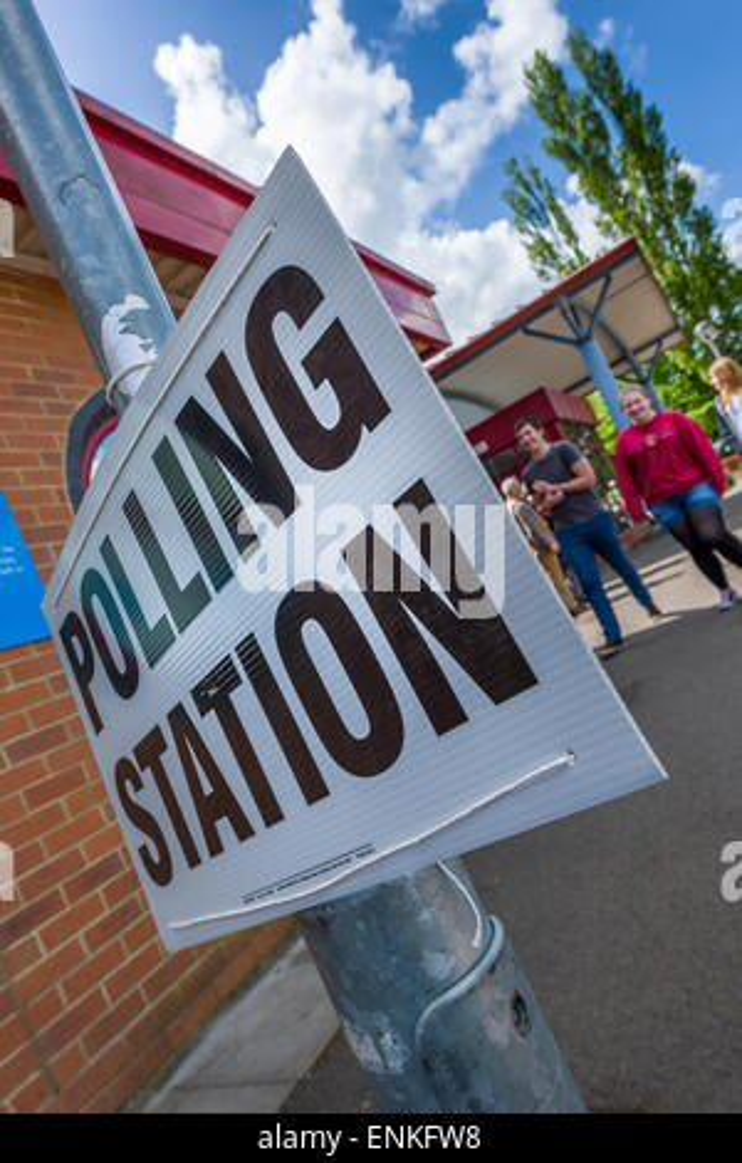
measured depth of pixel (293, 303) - 591 millimetres
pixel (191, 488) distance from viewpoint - 668 millimetres
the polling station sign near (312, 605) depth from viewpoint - 615 millimetres
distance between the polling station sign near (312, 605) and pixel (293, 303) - 225 millimetres
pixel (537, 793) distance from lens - 528 millimetres
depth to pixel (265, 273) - 595 millimetres
